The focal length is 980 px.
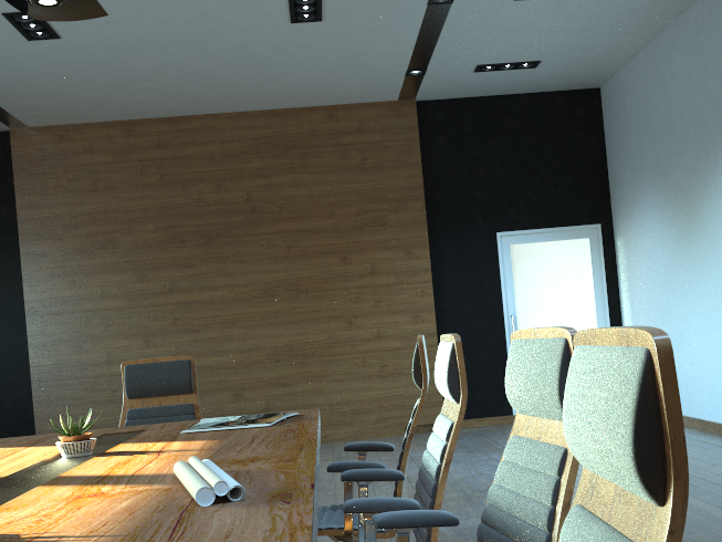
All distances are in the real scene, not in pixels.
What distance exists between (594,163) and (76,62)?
5707 millimetres

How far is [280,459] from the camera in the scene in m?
2.89

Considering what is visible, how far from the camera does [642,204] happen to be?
10.0 m

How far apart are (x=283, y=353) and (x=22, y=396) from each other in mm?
2862

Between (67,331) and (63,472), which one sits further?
(67,331)

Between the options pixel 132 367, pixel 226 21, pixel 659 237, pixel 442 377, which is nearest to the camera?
pixel 442 377

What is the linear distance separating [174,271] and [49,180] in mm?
1657

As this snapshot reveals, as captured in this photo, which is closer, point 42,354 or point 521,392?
point 521,392

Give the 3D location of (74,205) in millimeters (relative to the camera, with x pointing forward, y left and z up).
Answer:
(10775, 3099, 706)

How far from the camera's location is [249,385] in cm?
1072

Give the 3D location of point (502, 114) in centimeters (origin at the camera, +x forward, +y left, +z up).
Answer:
(1114, -160, 177)

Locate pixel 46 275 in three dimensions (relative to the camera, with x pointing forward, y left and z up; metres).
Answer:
(10.71, 3.39, -0.06)

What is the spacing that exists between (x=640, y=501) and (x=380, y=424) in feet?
31.7

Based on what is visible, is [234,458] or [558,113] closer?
[234,458]

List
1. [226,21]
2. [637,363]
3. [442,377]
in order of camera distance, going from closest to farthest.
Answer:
[637,363] → [442,377] → [226,21]

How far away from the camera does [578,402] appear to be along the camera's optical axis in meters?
1.36

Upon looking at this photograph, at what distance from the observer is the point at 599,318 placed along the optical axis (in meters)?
11.0

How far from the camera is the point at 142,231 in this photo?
35.4 feet

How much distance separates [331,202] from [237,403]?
243 cm

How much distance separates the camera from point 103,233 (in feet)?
35.3

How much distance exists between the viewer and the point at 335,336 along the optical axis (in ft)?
35.4

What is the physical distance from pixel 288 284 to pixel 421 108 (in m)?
2.49

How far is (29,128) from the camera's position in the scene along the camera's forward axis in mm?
10820
